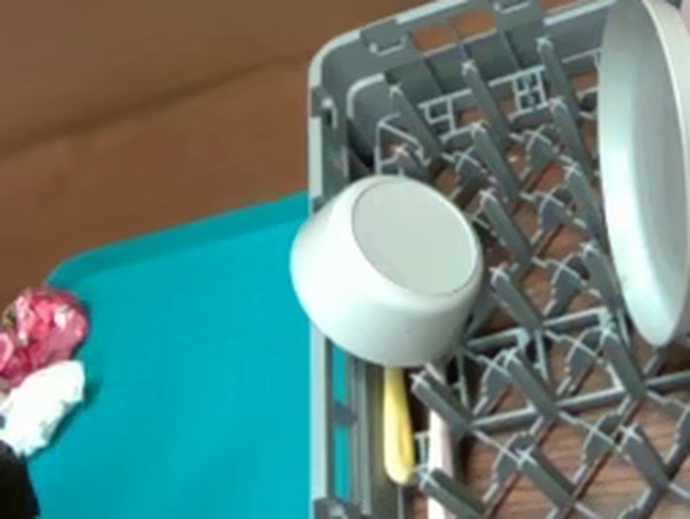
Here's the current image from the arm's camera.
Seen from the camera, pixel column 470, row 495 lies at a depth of 49.4 centimeters.
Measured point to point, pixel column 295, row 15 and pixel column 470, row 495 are 44.2 centimeters apart.
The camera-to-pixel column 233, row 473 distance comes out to 62.0 centimeters.
